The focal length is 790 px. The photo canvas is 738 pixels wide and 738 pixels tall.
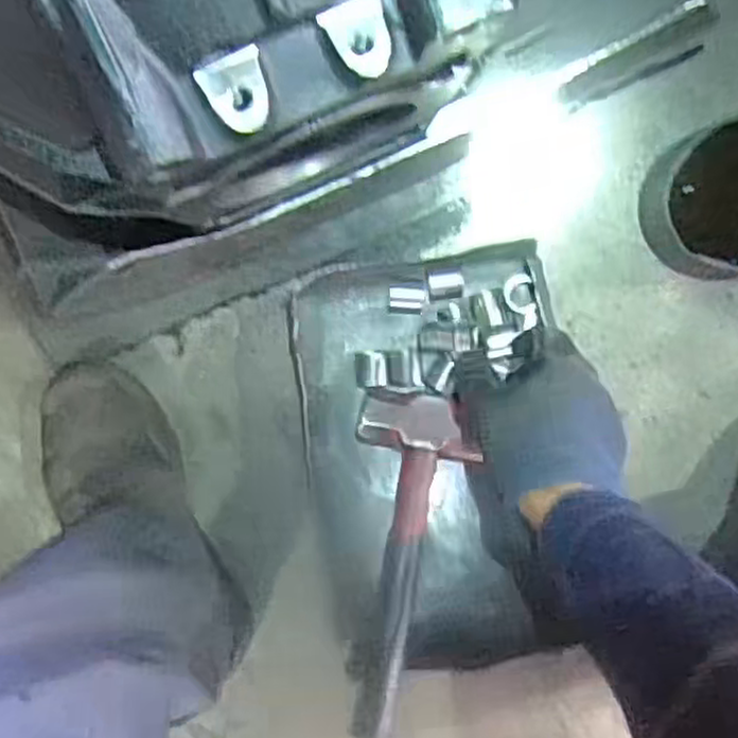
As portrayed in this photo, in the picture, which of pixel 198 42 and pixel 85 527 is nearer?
pixel 198 42

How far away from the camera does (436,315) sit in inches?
24.00

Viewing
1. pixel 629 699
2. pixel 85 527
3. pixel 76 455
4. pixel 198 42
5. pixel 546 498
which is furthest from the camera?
pixel 76 455

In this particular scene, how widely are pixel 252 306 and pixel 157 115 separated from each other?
1.105 ft

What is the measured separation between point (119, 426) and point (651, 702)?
1.331 feet

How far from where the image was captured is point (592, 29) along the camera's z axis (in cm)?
54.0

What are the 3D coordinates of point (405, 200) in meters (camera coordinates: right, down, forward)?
(0.028, -0.129, 0.604)

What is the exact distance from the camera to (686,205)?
1.989 ft

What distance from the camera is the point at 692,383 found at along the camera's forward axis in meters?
0.620

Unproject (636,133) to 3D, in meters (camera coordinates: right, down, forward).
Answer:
(0.205, -0.180, 0.603)

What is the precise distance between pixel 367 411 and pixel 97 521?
203 millimetres

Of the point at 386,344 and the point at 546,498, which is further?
the point at 386,344

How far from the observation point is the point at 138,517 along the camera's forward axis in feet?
1.808

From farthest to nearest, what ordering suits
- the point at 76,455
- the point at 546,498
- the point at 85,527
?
the point at 76,455 → the point at 85,527 → the point at 546,498

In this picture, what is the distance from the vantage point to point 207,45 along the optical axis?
0.944ft

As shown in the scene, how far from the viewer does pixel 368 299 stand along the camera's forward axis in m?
0.612

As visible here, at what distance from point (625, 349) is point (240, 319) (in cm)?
30.4

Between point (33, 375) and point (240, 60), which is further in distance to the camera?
point (33, 375)

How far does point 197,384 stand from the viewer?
2.076ft

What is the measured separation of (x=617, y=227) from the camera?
613 millimetres

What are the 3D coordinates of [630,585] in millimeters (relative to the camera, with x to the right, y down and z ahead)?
(117, 97, 354)

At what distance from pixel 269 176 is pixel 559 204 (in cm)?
25.5

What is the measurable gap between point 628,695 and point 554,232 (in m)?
0.363
